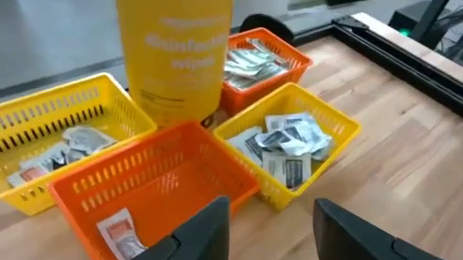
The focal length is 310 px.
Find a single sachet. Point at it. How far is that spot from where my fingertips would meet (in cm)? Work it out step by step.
Where the fingertips would meet: at (271, 215), depth ~ 11.0 cm
Single sachet: at (121, 234), depth ~ 29.0 cm
Forward = object depth - fingertip depth = 29.0 - 11.0 = 18.0 cm
Right of the fingertips ~ -12.6 cm
Down from the fingertips ~ 4.9 cm
Total distance = sqrt(forward**2 + right**2 + down**2) = sqrt(18.0**2 + (-12.6)**2 + 4.9**2) = 22.5 cm
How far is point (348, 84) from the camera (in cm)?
54.3
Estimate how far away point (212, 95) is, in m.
0.339
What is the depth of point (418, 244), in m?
0.344
